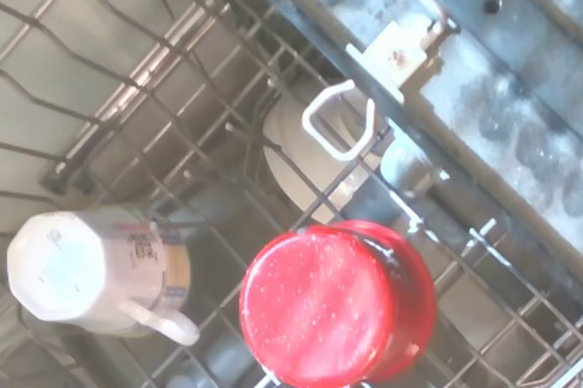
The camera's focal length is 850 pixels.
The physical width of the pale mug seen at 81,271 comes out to 104 mm.
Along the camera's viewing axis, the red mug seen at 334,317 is 403 mm out.
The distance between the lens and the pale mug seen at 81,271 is 456 mm.
